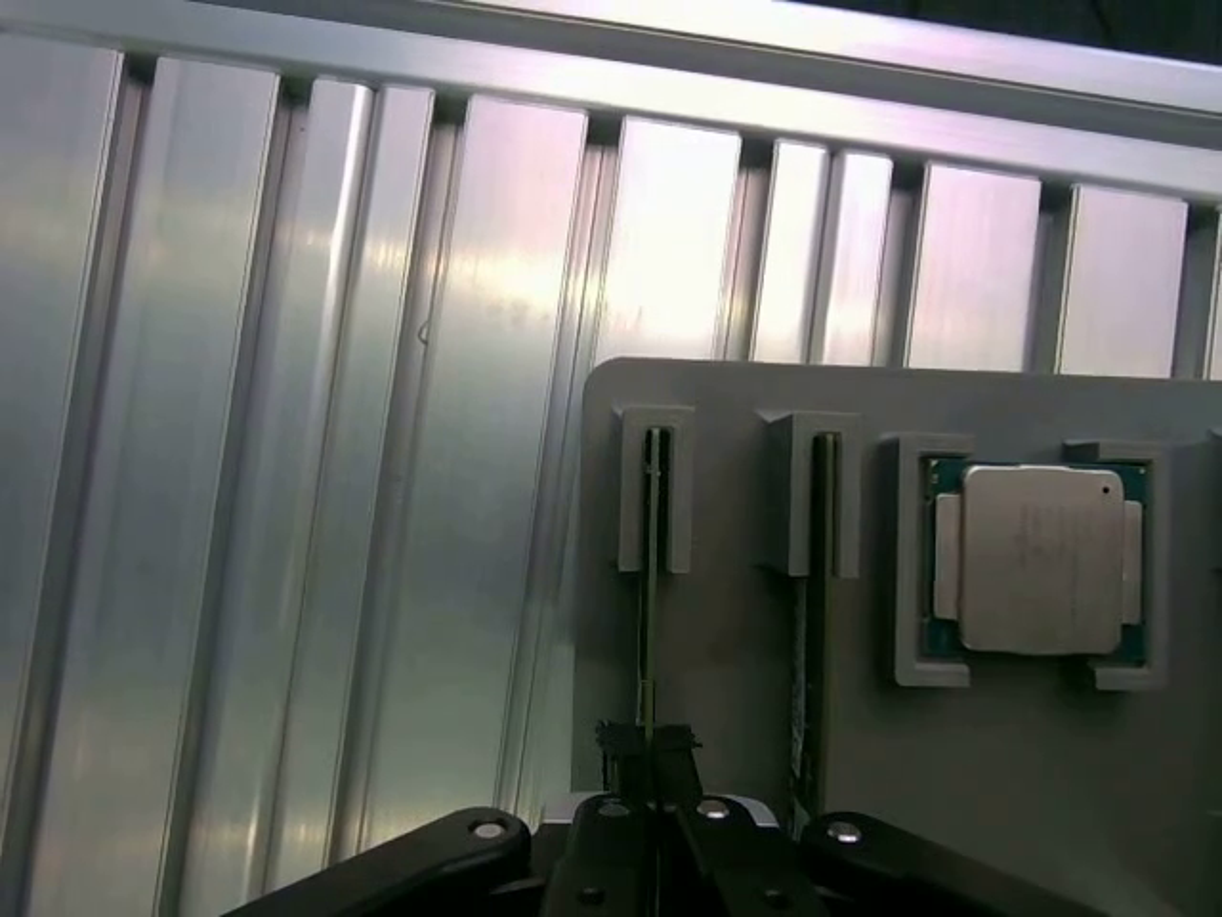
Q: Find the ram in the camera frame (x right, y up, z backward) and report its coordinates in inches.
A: (0.4, -0.9, -6.4)
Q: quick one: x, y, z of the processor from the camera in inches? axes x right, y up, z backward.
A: (3.9, -0.8, -6.8)
